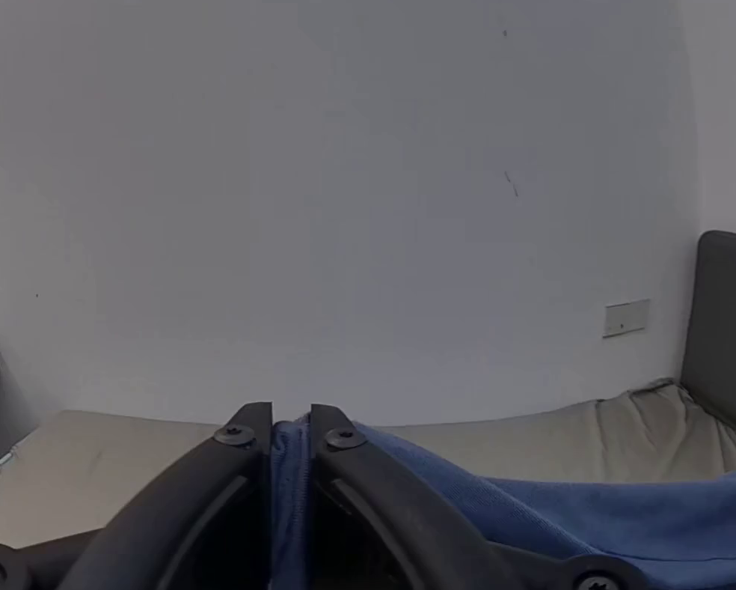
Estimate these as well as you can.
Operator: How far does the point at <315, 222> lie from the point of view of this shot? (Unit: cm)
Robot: Roughly 102.4 centimetres
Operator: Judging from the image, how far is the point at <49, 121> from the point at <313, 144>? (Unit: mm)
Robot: Roughly 777 millimetres
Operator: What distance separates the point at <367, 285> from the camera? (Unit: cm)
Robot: Roughly 107.3 centimetres
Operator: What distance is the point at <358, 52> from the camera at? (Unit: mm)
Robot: Roughly 924 millimetres
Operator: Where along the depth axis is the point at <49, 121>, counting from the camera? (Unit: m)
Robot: Roughly 0.895 metres
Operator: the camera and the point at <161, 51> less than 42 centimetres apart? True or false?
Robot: False
